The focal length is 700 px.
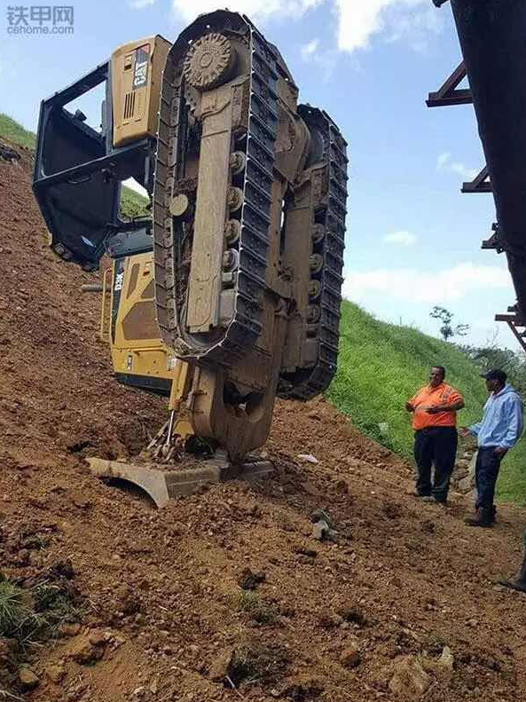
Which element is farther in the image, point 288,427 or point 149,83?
point 288,427

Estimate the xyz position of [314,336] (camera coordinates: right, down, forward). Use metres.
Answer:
(0.42, -0.12, 5.80)

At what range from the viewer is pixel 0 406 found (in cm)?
539

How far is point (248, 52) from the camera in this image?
192 inches

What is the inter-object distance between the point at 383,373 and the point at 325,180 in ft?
27.1

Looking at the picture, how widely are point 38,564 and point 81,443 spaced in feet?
7.18

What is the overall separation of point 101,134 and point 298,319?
2.76 m

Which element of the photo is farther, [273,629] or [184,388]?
[184,388]

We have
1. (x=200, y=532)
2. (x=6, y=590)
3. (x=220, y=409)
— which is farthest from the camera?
(x=220, y=409)

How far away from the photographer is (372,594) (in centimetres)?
381

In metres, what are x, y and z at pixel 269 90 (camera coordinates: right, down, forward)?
(0.04, -1.82, 4.93)

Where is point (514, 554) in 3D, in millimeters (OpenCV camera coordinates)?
(2036, 1641, 5690)

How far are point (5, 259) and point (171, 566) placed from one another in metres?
7.43

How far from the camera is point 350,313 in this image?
1868 centimetres

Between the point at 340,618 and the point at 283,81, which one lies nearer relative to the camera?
the point at 340,618

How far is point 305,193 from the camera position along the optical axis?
593cm

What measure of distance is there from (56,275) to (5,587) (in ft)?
26.7

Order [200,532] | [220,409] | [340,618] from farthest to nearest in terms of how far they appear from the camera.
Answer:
[220,409], [200,532], [340,618]

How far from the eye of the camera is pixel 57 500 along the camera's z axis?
4.08m

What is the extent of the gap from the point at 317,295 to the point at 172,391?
153 cm

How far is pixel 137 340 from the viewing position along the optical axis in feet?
18.8

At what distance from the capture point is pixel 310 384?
589 centimetres

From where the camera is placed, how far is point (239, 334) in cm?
459
